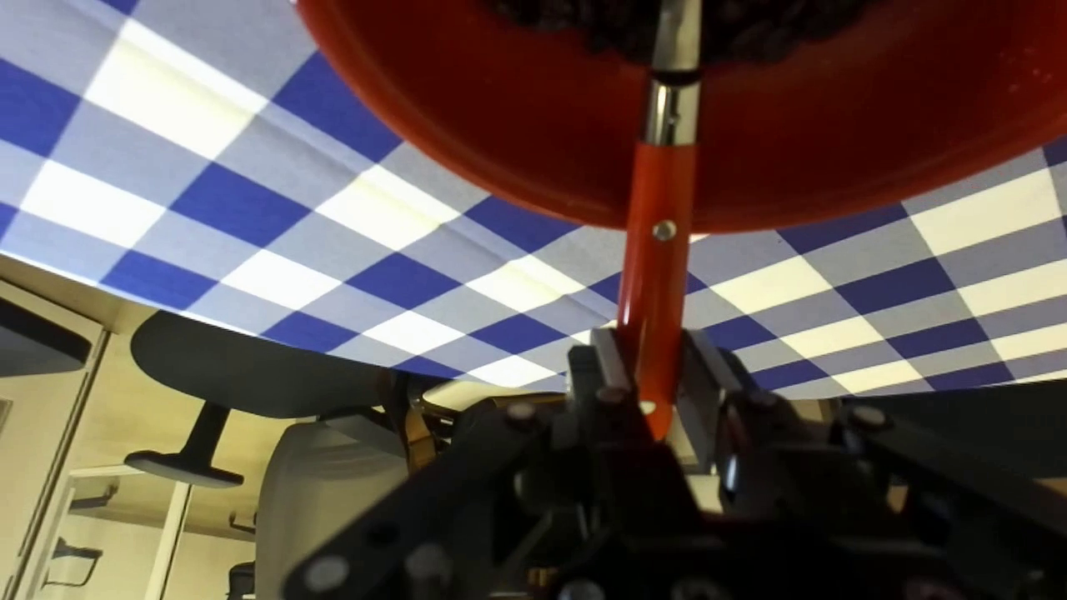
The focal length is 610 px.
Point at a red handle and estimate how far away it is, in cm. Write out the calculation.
Position in the image: (658, 258)
Edges: (620, 287), (684, 292)
Size in pixels = sqrt((684 - 620)**2 + (292 - 287)**2) = 64 px
Real size ~ 1.6 cm
Depth = focal length * real size / size in pixels = 610 * 1.6 / 64 = 15.2 cm
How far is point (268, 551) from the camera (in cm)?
130.4
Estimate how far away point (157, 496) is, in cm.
222.1
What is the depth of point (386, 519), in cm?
9.1
